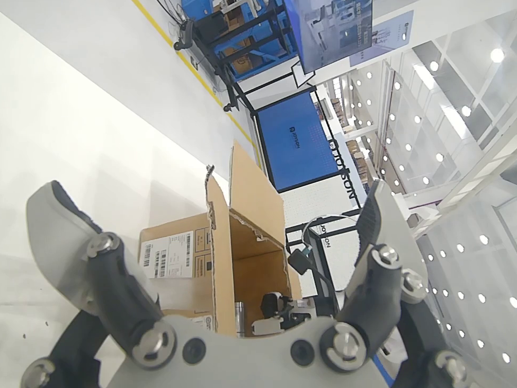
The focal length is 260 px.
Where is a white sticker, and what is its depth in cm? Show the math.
Position in the image: (169, 256)
Edge pixels: (166, 237), (167, 277)
Span in pixels = sqrt((167 - 166)^2 + (277 - 237)^2) = 40 px
Actual span ≈ 5.6 cm
Depth = focal length * actual span / span in pixels = 260 * 5.6 / 40 = 36.4 cm
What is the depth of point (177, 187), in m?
0.54
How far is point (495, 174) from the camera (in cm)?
421.1
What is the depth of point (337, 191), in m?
3.27
